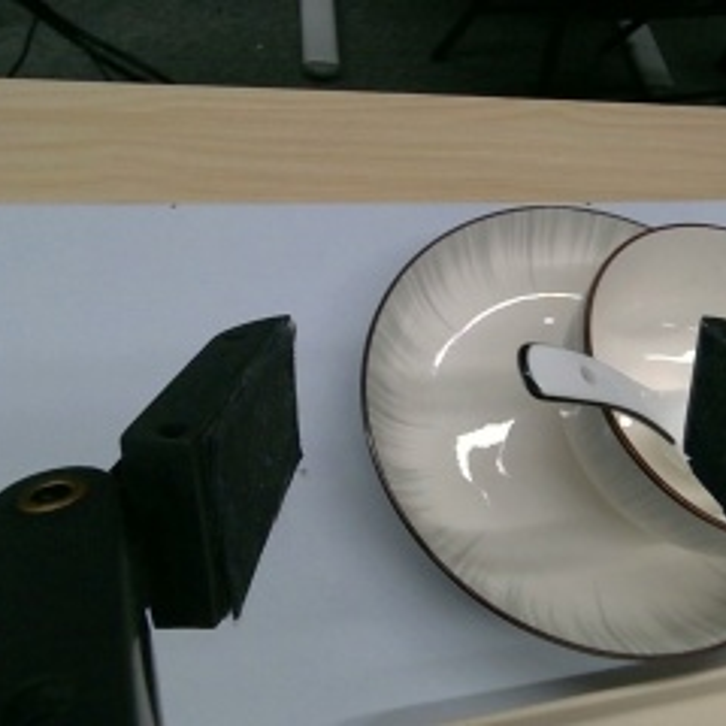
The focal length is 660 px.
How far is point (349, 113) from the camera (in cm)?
36.5
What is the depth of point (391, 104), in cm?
37.5
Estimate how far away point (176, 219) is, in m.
0.284
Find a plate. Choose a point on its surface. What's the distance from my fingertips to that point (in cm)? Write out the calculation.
Where the fingertips would meet: pixel (512, 374), depth ≈ 11.2 cm
Plate: pixel (606, 588), depth ≈ 23.0 cm
Ahead = object depth − fingertip depth = 23.0 − 11.2 = 11.8 cm
Right of the fingertips ≈ 4.4 cm
Down from the fingertips ≈ 7.7 cm
Total distance = √(ahead² + right² + down²) = √(11.8² + 4.4² + 7.7²) = 14.8 cm
